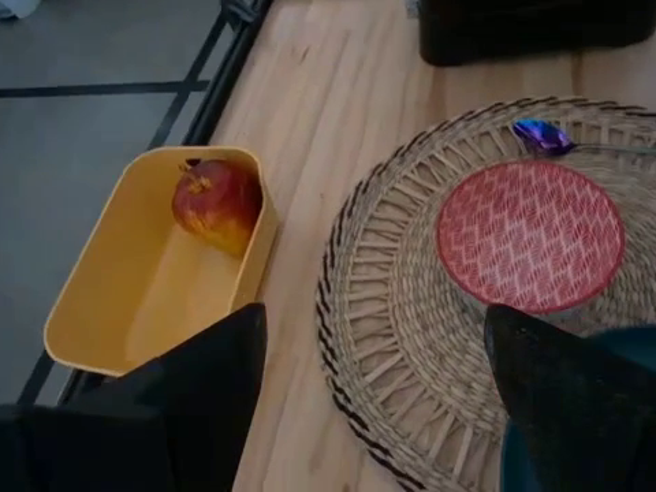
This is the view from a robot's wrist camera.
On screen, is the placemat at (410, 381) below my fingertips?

Yes.

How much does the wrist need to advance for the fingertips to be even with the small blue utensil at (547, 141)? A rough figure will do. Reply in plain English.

Depth-wise, along the approach, the small blue utensil at (547, 141) lies in front of the fingers by 12 inches.

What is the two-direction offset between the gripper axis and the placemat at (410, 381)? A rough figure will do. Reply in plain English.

To line the gripper up with the placemat at (410, 381) in its own frame, it should move 2 inches to the right and 6 inches down.

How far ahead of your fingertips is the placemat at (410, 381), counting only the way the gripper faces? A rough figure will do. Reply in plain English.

Depth-wise, along the approach, the placemat at (410, 381) lies in front of the fingers by 7 inches.

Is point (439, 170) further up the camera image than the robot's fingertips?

Yes.

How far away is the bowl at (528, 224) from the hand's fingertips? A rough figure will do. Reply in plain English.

The separation between the fingertips and the bowl at (528, 224) measures 9 inches.

